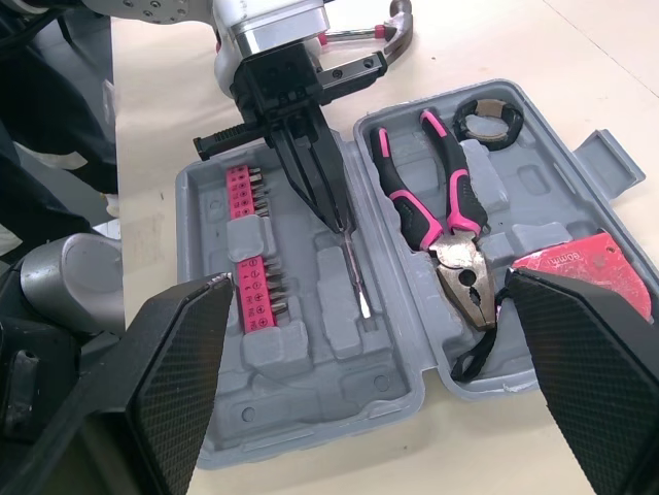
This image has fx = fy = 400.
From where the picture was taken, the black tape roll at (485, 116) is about 292 millimeters away.
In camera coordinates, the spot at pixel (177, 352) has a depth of 65 millimeters.
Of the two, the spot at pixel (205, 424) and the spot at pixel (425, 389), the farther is the spot at pixel (425, 389).
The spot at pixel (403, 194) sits 250 millimeters from the camera.
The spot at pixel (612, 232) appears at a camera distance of 223 millimeters.
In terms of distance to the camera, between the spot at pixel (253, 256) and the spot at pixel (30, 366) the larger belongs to the spot at pixel (30, 366).
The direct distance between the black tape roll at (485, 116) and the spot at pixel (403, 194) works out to 100 millimeters.
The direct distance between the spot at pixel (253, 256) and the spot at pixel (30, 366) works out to 230 millimeters.
